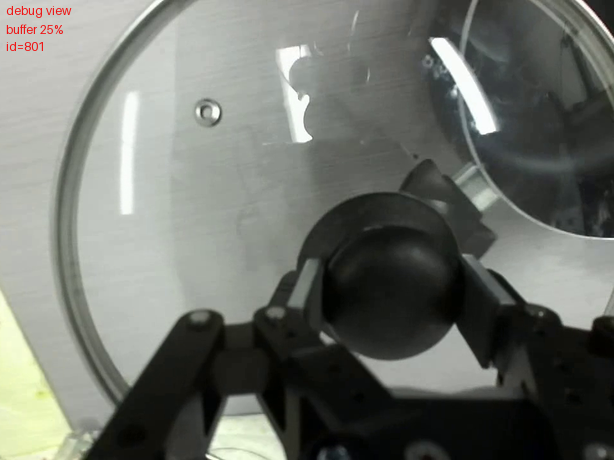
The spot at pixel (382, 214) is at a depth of 0.164m.
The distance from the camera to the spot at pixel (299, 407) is 0.098m.
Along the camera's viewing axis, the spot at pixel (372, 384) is 0.091m out.
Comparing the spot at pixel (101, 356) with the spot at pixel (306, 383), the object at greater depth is the spot at pixel (101, 356).
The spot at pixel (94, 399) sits 0.557m from the camera.
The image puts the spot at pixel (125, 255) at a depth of 0.442m.
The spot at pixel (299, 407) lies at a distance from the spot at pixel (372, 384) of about 0.018m.
